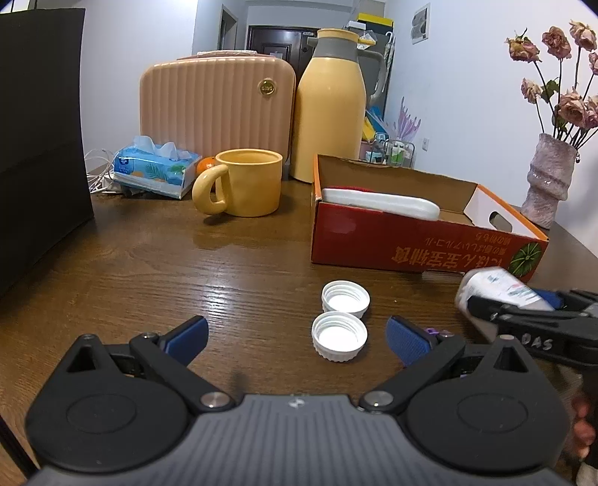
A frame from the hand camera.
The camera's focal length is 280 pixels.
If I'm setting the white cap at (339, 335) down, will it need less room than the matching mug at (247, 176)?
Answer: yes
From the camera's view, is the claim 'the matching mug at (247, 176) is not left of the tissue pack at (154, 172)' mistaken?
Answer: no
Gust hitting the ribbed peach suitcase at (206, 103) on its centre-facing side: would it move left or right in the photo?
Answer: left
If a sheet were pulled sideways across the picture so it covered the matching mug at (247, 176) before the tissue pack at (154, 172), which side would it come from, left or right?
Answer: right
